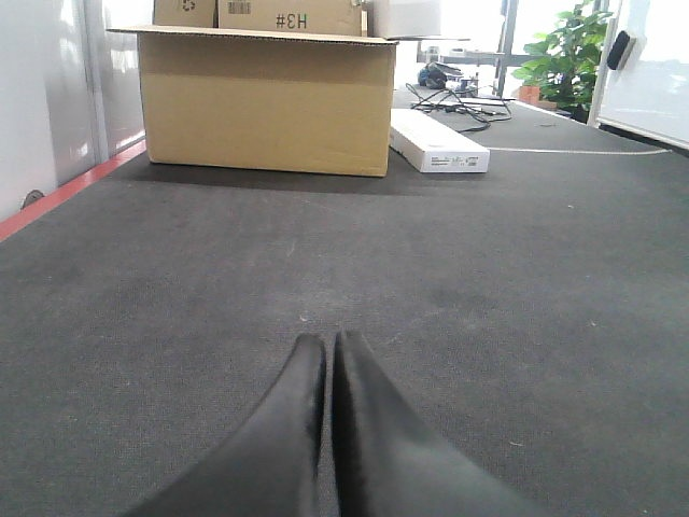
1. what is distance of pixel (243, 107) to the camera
approx. 97 centimetres
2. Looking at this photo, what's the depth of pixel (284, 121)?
approx. 97 centimetres
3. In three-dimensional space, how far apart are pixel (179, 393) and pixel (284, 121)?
approx. 67 centimetres
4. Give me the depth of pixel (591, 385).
approx. 42 centimetres
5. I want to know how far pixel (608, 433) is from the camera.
approx. 37 centimetres
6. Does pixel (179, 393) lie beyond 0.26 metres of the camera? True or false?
true
